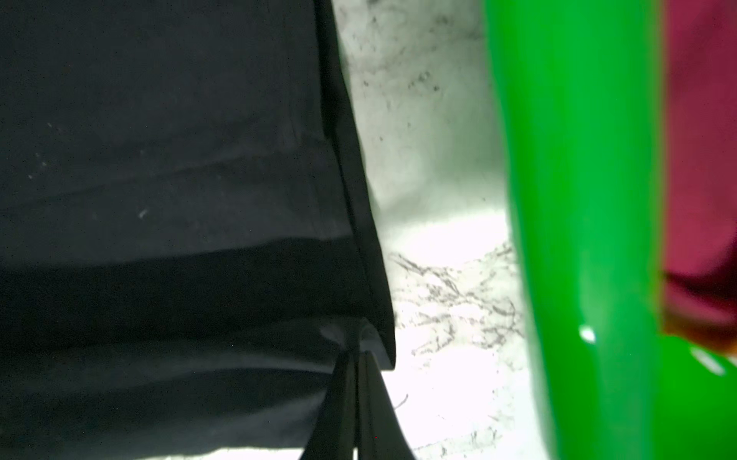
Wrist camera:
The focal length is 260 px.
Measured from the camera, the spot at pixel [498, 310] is 13.8 centimetres away.
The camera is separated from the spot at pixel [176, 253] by 12.9 centimetres.
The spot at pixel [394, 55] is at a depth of 11.3 centimetres.
